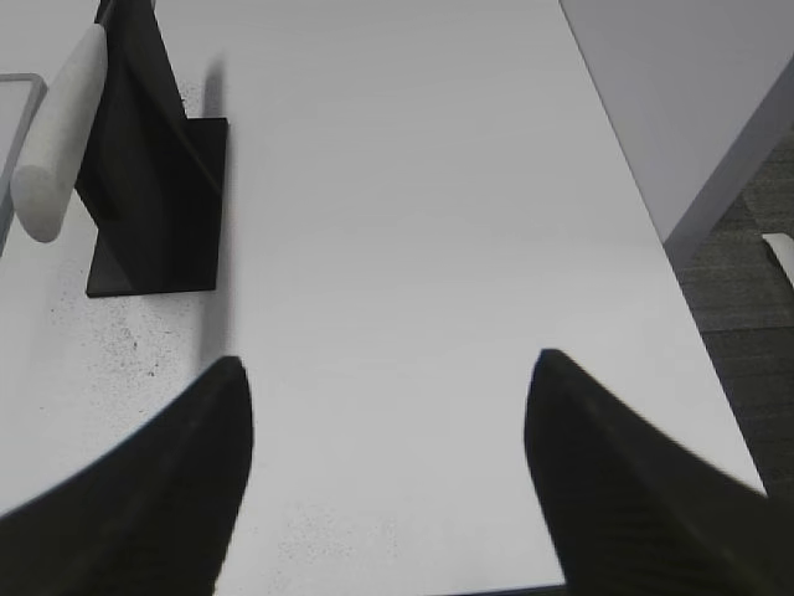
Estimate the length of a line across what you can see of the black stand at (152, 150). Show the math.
True size ≈ 17.1 cm
Edge pixels: (141, 293), (161, 40)
Size in the image = sqrt((161 - 141)^2 + (293 - 40)^2) = 254 px
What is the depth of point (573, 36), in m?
0.55
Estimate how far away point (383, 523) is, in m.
0.32
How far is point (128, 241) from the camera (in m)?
0.34
